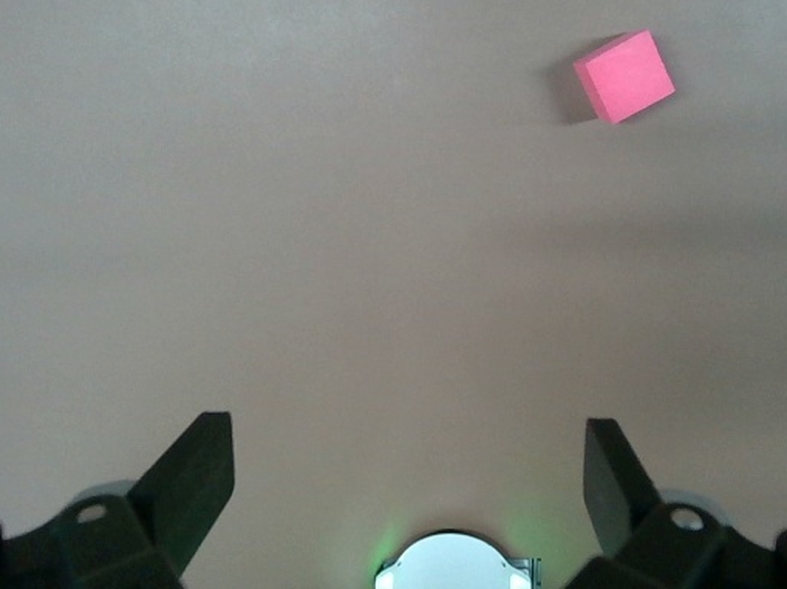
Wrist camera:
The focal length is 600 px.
How far in the gripper's pointing direction does the red cube located at 625,78 lie beyond the fingertips? (in centimeters) Tell me briefly.
Answer:
Approx. 36.2 cm.
Relative to the gripper, how far over to the left or right is the red cube located at 625,78? (in centimeters) Tell me briefly.
Answer:
About 16.2 cm to the right.
In the wrist camera's image, what's the vertical gap between the red cube located at 625,78 and the gripper's pointing direction? (in centimeters) Tell me briefly.
Answer:
15.6 cm up in the wrist view.
